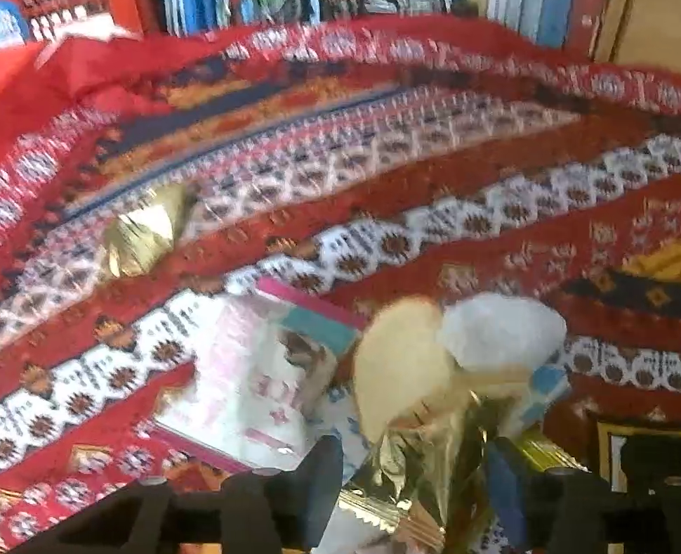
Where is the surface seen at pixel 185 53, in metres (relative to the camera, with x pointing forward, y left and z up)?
(0.374, 0.125, 0.175)

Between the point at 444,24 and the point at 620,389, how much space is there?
317 millimetres

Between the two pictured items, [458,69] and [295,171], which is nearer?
[295,171]

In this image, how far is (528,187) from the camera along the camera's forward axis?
0.928ft

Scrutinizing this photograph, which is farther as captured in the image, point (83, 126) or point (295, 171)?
point (83, 126)

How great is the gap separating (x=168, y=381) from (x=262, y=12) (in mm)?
317

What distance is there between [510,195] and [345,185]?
0.302ft

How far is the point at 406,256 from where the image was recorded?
0.831ft

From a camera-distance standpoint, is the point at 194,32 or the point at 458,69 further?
the point at 194,32

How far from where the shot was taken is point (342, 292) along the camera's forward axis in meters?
0.243

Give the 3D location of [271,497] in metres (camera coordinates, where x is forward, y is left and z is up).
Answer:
(0.091, 0.014, -0.040)

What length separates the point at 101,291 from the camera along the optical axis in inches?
9.98

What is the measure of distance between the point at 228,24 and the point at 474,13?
0.209 metres

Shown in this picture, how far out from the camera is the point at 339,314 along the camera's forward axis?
21.6 centimetres

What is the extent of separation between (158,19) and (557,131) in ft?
1.131

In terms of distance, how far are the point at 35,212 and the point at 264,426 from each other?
224 millimetres

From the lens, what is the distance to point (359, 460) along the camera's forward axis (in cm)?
19.1

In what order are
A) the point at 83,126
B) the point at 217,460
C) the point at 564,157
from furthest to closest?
the point at 83,126
the point at 564,157
the point at 217,460

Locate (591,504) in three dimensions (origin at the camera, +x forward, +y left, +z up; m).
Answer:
(0.078, -0.044, -0.040)

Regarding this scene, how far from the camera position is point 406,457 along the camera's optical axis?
0.144 m

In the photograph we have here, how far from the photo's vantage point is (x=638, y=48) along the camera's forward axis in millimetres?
346

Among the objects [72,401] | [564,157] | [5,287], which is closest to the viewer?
[72,401]

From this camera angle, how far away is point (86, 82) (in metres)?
0.351
